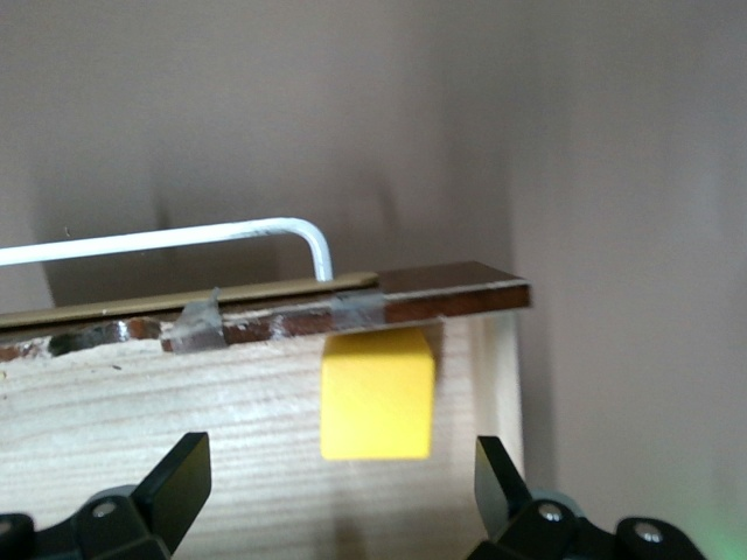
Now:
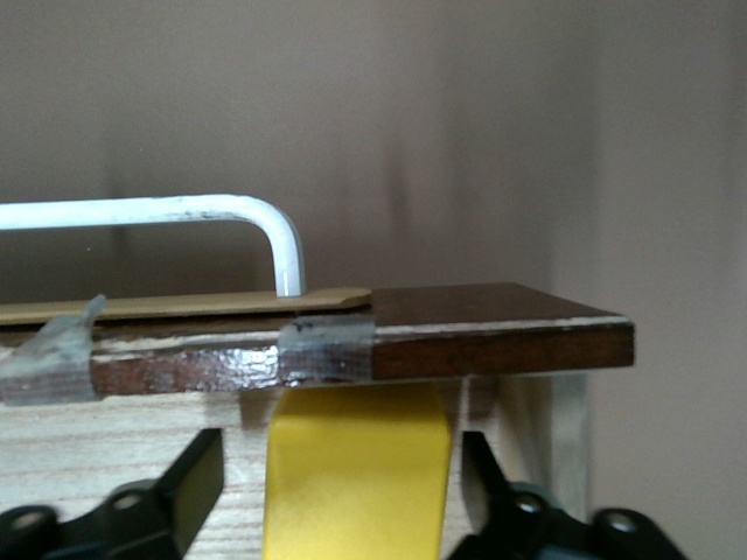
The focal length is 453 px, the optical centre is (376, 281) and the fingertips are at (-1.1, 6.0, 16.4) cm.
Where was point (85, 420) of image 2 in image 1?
[181, 376]
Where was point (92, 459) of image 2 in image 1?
[188, 403]
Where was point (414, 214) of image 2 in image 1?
[402, 208]
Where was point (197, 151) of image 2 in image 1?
[225, 170]
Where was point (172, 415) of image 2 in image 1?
[242, 369]
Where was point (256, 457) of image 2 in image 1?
[302, 395]
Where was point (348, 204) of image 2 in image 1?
[348, 205]
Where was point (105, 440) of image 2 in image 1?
[196, 389]
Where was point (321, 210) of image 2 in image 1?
[327, 211]
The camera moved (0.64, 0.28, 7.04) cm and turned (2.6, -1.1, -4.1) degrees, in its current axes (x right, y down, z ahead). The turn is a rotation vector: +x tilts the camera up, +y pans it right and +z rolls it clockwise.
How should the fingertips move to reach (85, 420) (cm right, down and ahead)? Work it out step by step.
Match in image 1: (181, 376)
Lens distortion: small
With the camera's turn undone = (181, 376) rotated by (-2.6, 1.1, 4.1) degrees = (182, 383)
Disparity in x = 182 − 85 = 97 px
Pixels from centre = 182 − 376 = -194 px
Depth = (focal length × move right − pixels from centre × move ahead) ÷ disparity = (453 × 0.64 − (-194) × 7.04) ÷ 97 = (289.92 − (-1365.76)) ÷ 97 = 1655.68 ÷ 97 = 17.1 cm
Right of the camera = (x − centre x) × depth ÷ focal length = (85 − 376) × 17.1 ÷ 453 = -11.0 cm
Down from the camera = (y − centre y) × depth ÷ focal length = (420 − 281) × 17.1 ÷ 453 = 5.2 cm
Offset = (right, down, depth) − fingertips = (-11.0, 5.2, 17.1) − (-1.1, 6.0, 16.4) = (-9.9, -0.8, 0.7) cm
Is that point where the fingertips would close? no
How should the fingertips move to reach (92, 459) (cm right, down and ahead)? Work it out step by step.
Match in image 1: (188, 403)
Lens distortion: small
With the camera's turn undone = (188, 403) rotated by (-2.6, 1.1, 4.1) degrees = (187, 411)
Disparity in x = 187 − 92 = 95 px
Pixels from centre = 187 − 376 = -189 px
Depth = (focal length × move right − pixels from centre × move ahead) ÷ disparity = (453 × 0.64 − (-189) × 7.04) ÷ 95 = (289.92 − (-1330.56)) ÷ 95 = 1620.48 ÷ 95 = 17.1 cm
Right of the camera = (x − centre x) × depth ÷ focal length = (92 − 376) × 17.1 ÷ 453 = -10.7 cm
Down from the camera = (y − centre y) × depth ÷ focal length = (459 − 281) × 17.1 ÷ 453 = 6.7 cm
Offset = (right, down, depth) − fingertips = (-10.7, 6.7, 17.1) − (-1.1, 6.0, 16.4) = (-9.6, 0.7, 0.7) cm
Is that point where the fingertips would close? no
